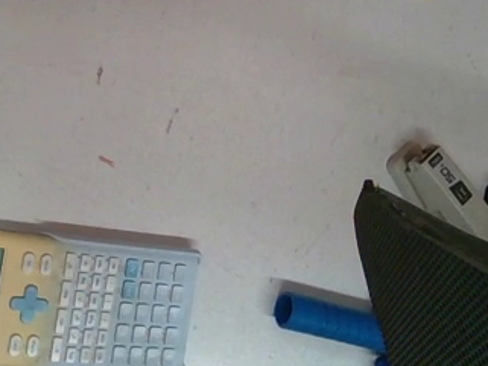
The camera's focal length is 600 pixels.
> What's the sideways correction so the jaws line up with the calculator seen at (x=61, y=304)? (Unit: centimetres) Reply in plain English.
Laterally, the calculator seen at (x=61, y=304) lies away from the gripper tips by 6.4 centimetres left.
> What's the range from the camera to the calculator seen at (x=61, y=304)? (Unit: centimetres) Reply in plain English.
From the viewpoint of this photo, the calculator seen at (x=61, y=304) is 34.6 centimetres away.
